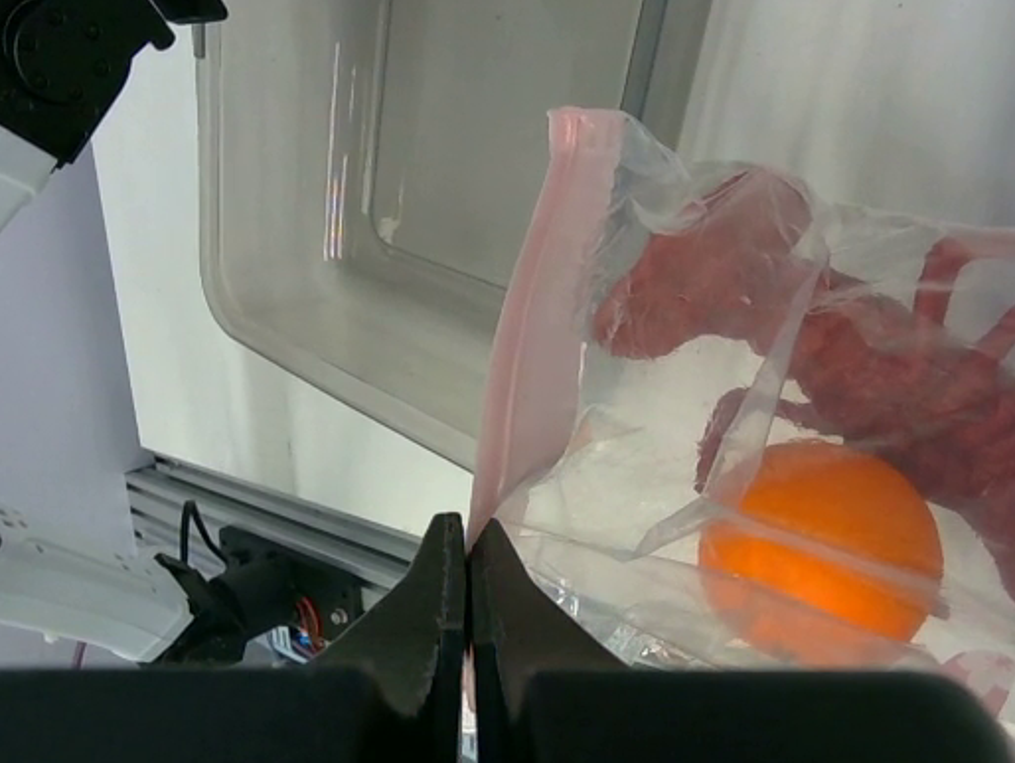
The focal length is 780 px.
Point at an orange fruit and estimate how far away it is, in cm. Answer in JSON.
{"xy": [832, 497], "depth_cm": 25.9}
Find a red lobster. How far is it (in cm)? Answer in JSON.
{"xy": [889, 380], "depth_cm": 27.8}
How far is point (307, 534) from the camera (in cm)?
66.5
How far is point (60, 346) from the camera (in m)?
0.81
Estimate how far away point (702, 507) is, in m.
0.27
